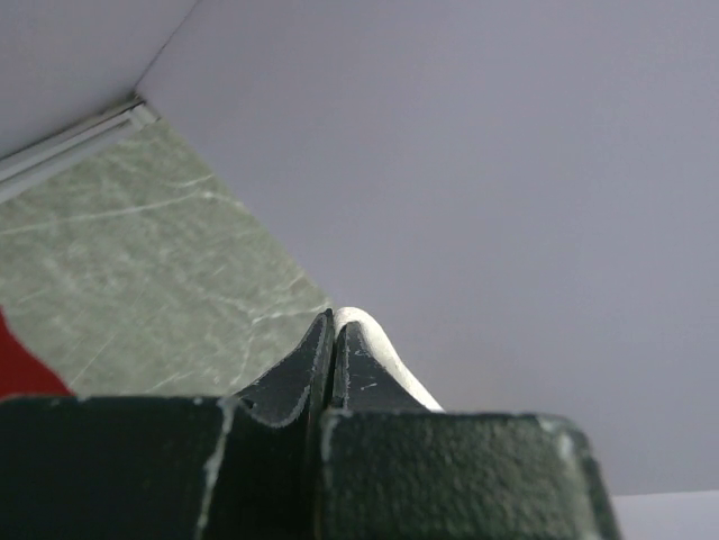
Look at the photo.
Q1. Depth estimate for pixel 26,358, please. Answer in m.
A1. Pixel 26,358 sits about 0.410m away.

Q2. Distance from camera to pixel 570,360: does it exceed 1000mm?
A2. nope

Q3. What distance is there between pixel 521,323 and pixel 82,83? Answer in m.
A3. 0.715m

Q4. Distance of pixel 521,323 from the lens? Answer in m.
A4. Around 0.735m.

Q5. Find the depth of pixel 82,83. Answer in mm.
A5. I'd estimate 527mm.

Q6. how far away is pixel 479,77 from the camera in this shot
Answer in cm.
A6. The depth is 53.2cm.

